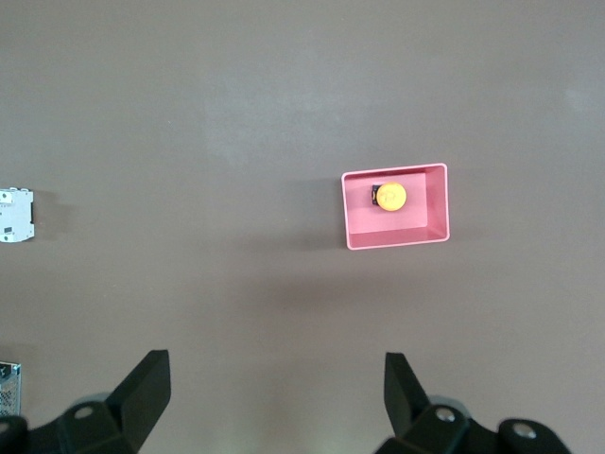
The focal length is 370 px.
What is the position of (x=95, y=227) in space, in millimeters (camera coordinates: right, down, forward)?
(-336, -2, 583)

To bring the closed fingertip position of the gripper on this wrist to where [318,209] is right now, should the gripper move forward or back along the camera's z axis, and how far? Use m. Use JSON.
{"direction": "forward", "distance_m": 0.411}

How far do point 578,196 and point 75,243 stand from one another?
2.637 feet

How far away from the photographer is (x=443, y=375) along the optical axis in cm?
61.9

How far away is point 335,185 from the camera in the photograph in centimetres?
56.9

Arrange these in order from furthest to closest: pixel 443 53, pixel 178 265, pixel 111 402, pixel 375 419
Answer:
pixel 375 419 → pixel 178 265 → pixel 443 53 → pixel 111 402

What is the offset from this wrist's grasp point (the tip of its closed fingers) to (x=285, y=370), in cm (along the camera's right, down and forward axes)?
(-2.3, 18.1, 45.6)

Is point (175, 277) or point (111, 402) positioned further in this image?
point (175, 277)

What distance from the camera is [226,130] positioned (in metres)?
0.557

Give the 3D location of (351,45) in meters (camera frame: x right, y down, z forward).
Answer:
(0.068, -0.268, 0.535)

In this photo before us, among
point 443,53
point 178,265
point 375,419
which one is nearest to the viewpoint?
point 443,53

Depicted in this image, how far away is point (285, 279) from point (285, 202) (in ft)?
0.408

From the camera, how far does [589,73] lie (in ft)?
1.764

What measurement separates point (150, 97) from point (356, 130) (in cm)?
31.6

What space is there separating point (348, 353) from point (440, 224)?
26.3 cm

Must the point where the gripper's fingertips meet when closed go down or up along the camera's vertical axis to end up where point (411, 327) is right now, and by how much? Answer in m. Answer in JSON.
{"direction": "down", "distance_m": 0.105}

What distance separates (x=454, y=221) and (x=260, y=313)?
1.132ft

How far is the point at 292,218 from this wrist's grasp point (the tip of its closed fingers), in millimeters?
421

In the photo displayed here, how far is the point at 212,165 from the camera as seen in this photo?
566 mm

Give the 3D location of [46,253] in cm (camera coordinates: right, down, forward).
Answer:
(-42.1, 4.0, 59.1)

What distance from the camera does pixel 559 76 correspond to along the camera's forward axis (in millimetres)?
538

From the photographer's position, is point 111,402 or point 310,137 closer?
point 111,402

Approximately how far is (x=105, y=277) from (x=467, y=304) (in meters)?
0.596

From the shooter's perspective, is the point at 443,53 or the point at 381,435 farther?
the point at 381,435

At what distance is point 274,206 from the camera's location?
575mm

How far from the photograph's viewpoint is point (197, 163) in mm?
565

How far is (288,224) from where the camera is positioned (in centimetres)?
58.0
